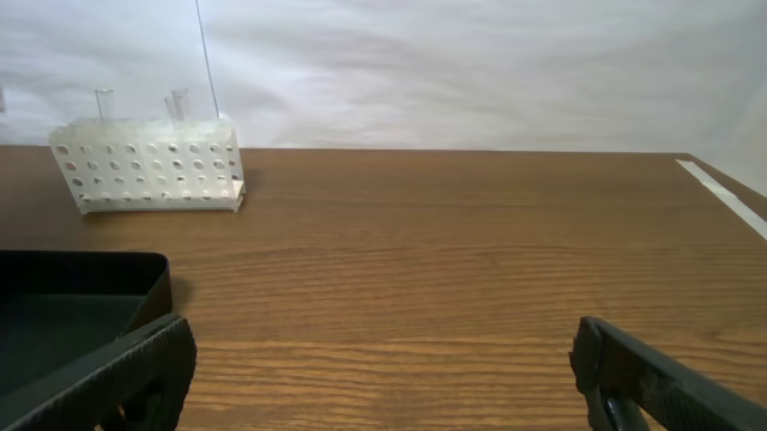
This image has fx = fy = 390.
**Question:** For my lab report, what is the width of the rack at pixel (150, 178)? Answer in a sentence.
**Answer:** The real-world width of the rack at pixel (150, 178) is close to 10.1 centimetres.

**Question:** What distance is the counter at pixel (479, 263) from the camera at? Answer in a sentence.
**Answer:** The estimated depth of the counter at pixel (479, 263) from the camera is 39.2 centimetres.

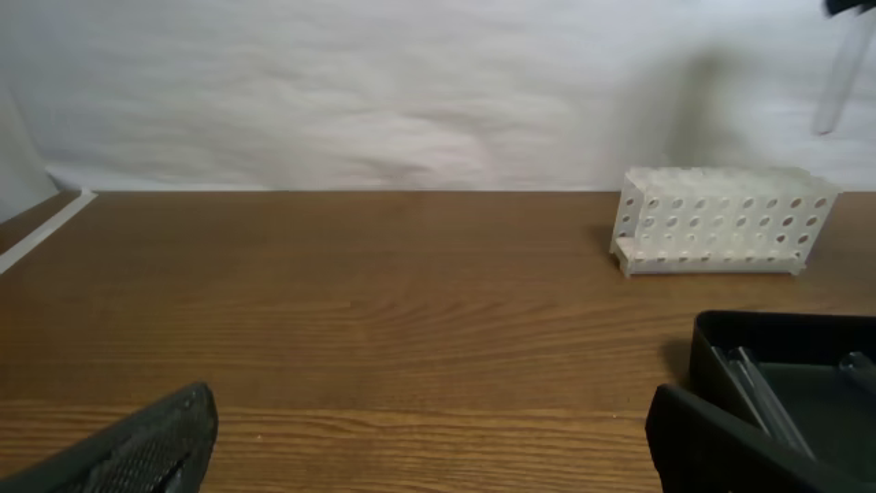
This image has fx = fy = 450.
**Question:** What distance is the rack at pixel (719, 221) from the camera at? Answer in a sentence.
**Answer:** The estimated depth of the rack at pixel (719, 221) from the camera is 42.6 centimetres.

